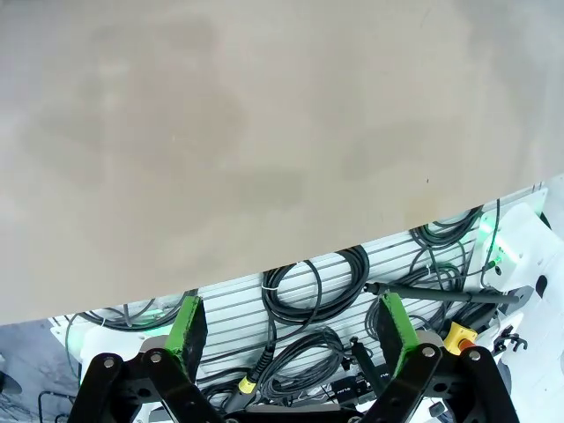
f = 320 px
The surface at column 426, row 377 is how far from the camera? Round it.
The surface at column 426, row 377 sits about 8 centimetres away.
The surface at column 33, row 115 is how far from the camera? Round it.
The surface at column 33, row 115 sits about 17 centimetres away.
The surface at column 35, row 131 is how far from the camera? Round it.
The surface at column 35, row 131 sits about 18 centimetres away.
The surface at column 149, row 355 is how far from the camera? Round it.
The surface at column 149, row 355 sits about 9 centimetres away.
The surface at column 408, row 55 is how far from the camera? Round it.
The surface at column 408, row 55 sits about 22 centimetres away.
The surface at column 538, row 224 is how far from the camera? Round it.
The surface at column 538, row 224 sits about 50 centimetres away.
